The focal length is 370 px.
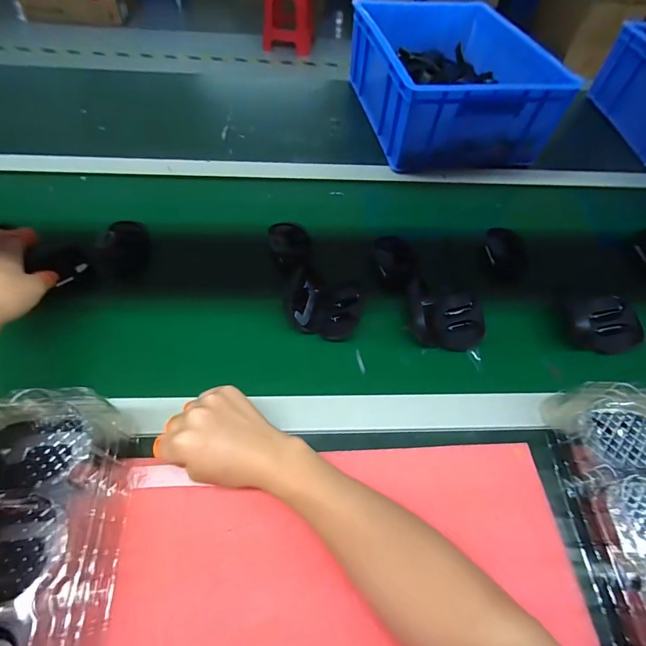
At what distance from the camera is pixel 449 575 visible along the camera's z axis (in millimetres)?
282

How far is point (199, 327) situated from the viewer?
575mm

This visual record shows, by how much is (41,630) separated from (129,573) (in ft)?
0.266

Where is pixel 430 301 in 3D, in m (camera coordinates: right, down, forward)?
(0.147, -0.030, 0.508)

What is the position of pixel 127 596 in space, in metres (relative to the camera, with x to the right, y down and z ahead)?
(-0.165, 0.230, 0.314)

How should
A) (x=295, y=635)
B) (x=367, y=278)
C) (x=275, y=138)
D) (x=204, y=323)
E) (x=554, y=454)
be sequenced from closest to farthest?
(x=295, y=635)
(x=554, y=454)
(x=367, y=278)
(x=204, y=323)
(x=275, y=138)

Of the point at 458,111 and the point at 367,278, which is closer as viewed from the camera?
the point at 367,278

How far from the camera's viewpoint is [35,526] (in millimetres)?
284

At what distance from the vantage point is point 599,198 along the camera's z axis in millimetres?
765

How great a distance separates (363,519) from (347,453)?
8.3 cm

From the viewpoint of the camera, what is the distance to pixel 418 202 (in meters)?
0.641

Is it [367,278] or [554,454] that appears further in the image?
[367,278]

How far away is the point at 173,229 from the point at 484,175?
22.02 inches

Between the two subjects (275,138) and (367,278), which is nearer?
(367,278)

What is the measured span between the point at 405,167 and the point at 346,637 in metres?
0.659

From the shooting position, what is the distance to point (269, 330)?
58.4cm

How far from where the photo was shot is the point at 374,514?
12.14 inches

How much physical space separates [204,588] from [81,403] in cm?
19.3

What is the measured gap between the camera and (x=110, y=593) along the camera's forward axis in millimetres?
311

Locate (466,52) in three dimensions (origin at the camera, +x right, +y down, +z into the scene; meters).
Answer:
(0.332, -0.625, 0.847)

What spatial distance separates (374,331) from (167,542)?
339mm

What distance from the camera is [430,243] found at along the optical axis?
0.546 metres

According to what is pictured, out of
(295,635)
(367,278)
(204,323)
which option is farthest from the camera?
(204,323)
